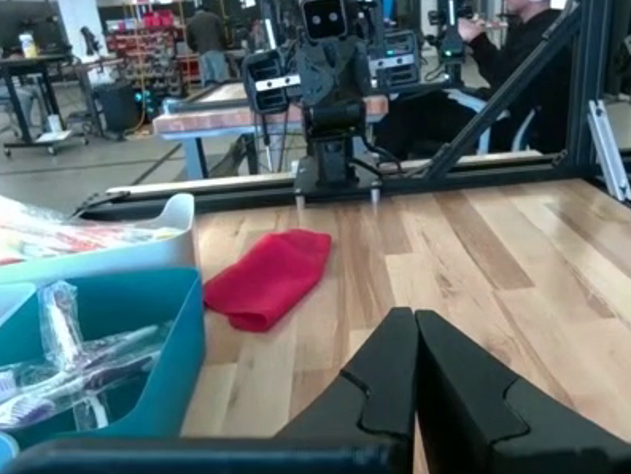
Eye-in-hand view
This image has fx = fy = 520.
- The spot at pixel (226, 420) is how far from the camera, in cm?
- The spot at pixel (226, 420) lies at roughly 35.3 cm from the camera.
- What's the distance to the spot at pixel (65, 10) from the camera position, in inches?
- The depth of the spot at pixel (65, 10) is 188.2 in.
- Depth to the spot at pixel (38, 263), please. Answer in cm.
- Looking through the camera, the spot at pixel (38, 263) is about 43.6 cm away.
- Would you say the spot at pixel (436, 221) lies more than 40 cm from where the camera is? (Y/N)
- Y
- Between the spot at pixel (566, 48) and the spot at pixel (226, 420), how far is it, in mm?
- The distance of the spot at pixel (226, 420) from the spot at pixel (566, 48) is about 690 mm.
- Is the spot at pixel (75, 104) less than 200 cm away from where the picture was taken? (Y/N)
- N
